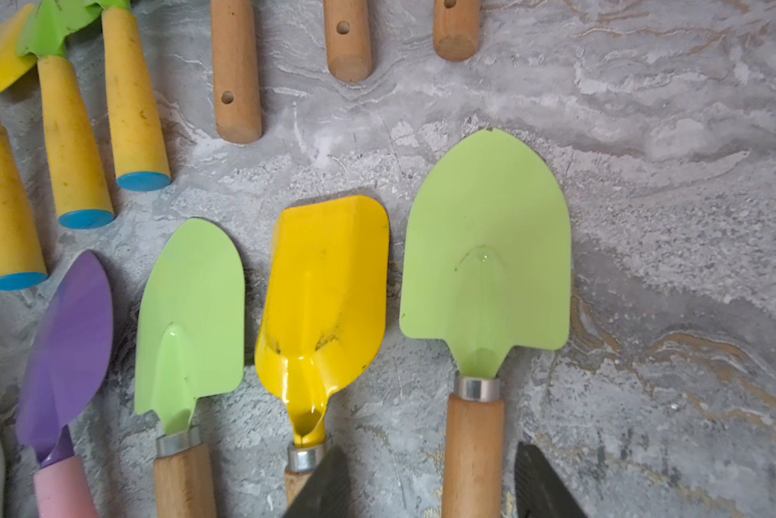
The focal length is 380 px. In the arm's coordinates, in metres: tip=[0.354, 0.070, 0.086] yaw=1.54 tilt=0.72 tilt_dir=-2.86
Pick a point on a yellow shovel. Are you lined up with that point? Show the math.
Yellow shovel: pixel (324, 316)
Spot straight below the gripper: (474, 426)
Offset right in the picture ≈ -0.065 m
Offset up in the picture ≈ 0.039 m
Picture right, in the arm's axes = (cos(yaw), sin(yaw)) = (cos(1.54), sin(1.54)) = (0.031, 1.000)
Picture up, in the arm's axes = (-sin(yaw), cos(yaw)) = (-1.000, 0.031)
Move = offset right × picture right + offset up × picture up = -0.065 × (0.031, 1.000) + 0.039 × (-1.000, 0.031) = (-0.041, -0.064) m
Target = tip + move = (0.354, 0.070) + (-0.041, -0.064) = (0.313, 0.006) m
Distance to move = √((-0.041)² + (-0.064)²) = 0.076 m
Lined up (within 0.02 m)? 0.076 ≥ 0.02, so no
